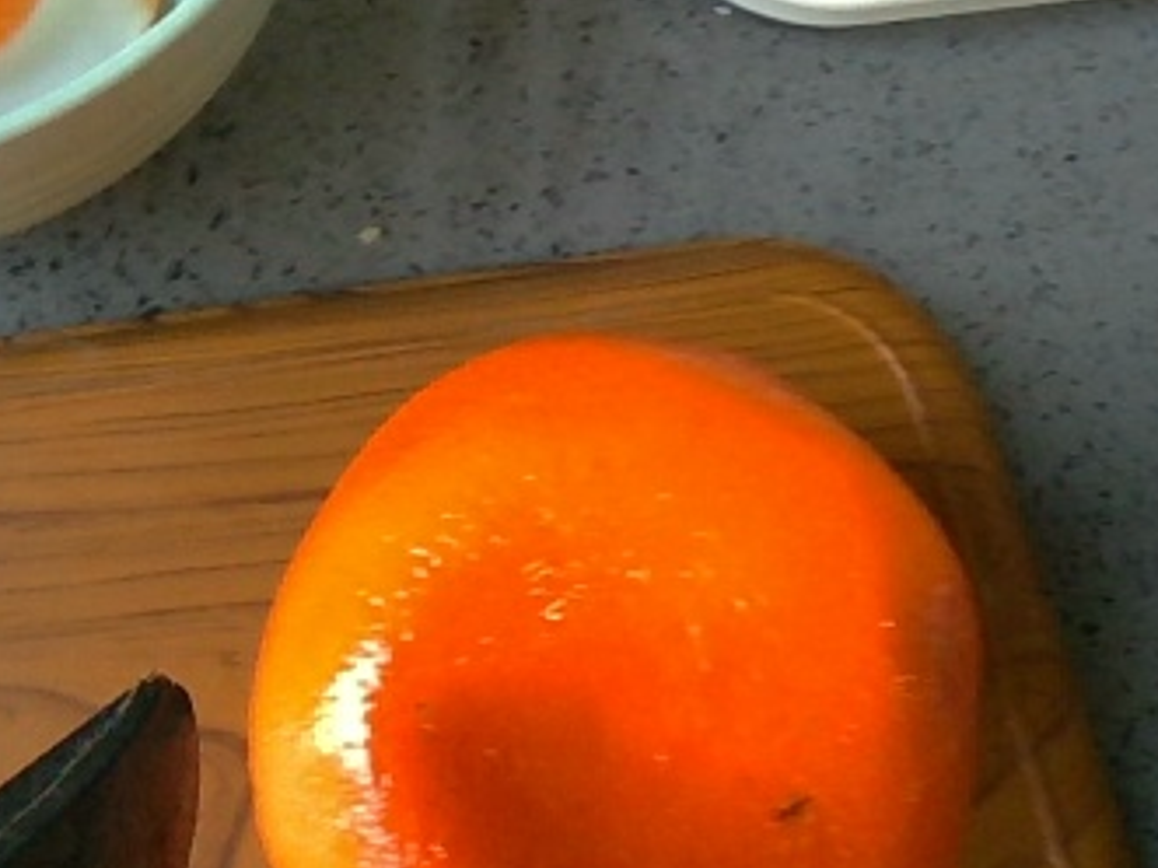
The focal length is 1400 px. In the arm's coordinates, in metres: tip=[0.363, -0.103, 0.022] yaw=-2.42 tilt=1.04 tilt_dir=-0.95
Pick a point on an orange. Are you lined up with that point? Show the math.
Orange: at (617, 687)
Where the gripper would land if it went straight down: (687, 790)
Gap right in the image ≈ -0.007 m
Gap up in the image ≈ 0.009 m
Image right, in the arm's axes = (cos(yaw), sin(yaw)) = (cos(-2.42), sin(-2.42)) = (-0.751, -0.661)
Image up, in the arm's axes = (-sin(yaw), cos(yaw)) = (0.661, -0.751)
Move = gap right · image right + gap up · image up = -0.007 · (-0.751, -0.661) + 0.009 · (0.661, -0.751) = (0.011, -0.002) m
New position = tip + move = (0.363, -0.103) + (0.011, -0.002) = (0.374, -0.105) m
Length of the move = √(0.011² + (-0.002)²) = 0.011 m
Lined up (within 0.02 m)? 0.011 < 0.02, so yes
